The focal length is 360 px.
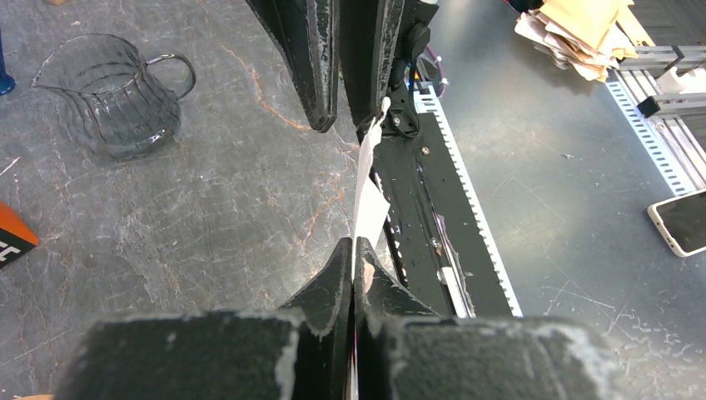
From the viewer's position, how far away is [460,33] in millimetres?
603

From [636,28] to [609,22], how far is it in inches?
6.11

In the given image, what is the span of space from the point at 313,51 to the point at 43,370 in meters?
0.372

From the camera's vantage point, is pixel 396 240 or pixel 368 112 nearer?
pixel 368 112

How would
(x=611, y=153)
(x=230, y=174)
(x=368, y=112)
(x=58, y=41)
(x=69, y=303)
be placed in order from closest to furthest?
(x=368, y=112) → (x=69, y=303) → (x=230, y=174) → (x=58, y=41) → (x=611, y=153)

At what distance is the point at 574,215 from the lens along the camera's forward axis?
1.599ft

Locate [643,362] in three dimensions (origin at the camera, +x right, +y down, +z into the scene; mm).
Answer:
(333, 188, 417)

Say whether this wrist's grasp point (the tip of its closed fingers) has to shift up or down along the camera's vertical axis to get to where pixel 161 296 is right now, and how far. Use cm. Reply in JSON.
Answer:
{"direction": "down", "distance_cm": 7.3}

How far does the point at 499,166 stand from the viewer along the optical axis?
49.8cm

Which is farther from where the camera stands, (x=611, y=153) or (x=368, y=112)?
(x=611, y=153)

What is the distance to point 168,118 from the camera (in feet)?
1.307

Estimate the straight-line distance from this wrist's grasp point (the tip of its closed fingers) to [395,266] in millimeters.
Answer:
271

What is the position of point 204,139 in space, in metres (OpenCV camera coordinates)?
(-0.183, -0.073, 0.425)

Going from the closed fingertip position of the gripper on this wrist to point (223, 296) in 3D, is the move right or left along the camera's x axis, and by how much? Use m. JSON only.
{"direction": "left", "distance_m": 0.132}

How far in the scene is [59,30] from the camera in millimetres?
448

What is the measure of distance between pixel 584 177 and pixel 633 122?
181 millimetres

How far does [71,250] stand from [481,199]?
45.8cm

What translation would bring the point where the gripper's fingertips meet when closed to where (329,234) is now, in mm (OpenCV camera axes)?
(-31, 19, 258)

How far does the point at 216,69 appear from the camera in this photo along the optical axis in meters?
0.472

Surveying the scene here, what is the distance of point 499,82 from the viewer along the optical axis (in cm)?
57.1

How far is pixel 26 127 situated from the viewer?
38.7 centimetres

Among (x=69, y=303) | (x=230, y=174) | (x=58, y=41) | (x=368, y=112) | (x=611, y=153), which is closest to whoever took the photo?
(x=368, y=112)

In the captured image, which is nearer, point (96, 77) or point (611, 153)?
point (96, 77)

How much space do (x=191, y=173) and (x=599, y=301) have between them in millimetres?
510

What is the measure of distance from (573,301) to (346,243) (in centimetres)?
41.0

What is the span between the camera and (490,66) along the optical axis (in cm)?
58.3

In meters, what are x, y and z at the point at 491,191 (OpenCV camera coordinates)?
(0.176, -0.013, 0.477)
